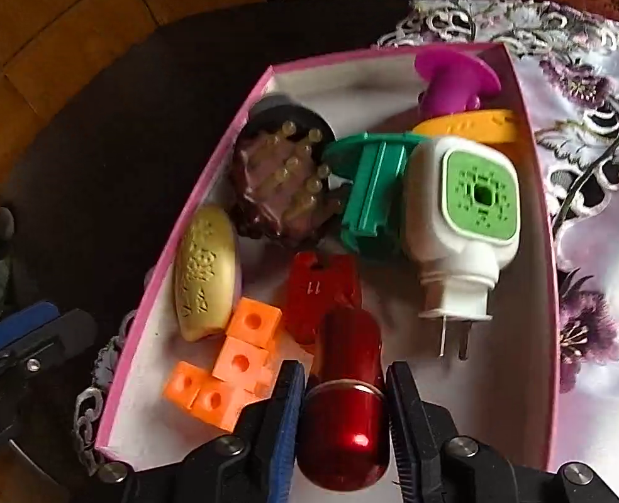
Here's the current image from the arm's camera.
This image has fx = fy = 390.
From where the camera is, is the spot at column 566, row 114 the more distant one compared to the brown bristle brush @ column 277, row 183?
yes
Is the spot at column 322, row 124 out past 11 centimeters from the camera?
yes
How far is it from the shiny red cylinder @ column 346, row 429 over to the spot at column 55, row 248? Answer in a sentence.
The spot at column 55, row 248 lies at a distance from the shiny red cylinder @ column 346, row 429 of about 36.1 centimeters.
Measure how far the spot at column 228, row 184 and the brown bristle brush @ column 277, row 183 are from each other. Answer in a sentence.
Going straight from the spot at column 228, row 184 to the brown bristle brush @ column 277, row 183 covers 8.7 centimeters.
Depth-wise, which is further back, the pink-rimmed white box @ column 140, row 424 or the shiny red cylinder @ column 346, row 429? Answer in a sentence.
As for the pink-rimmed white box @ column 140, row 424 and the shiny red cylinder @ column 346, row 429, the farther away is the pink-rimmed white box.
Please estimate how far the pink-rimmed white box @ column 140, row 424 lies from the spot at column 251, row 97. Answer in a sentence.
Between the pink-rimmed white box @ column 140, row 424 and the spot at column 251, row 97, the distance is 23.2 centimeters.
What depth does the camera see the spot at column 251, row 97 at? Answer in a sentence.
As far as I can tell, the spot at column 251, row 97 is 27.4 centimeters from the camera.
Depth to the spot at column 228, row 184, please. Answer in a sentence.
The distance between the camera and the spot at column 228, row 184 comes out to 24.9 centimeters.
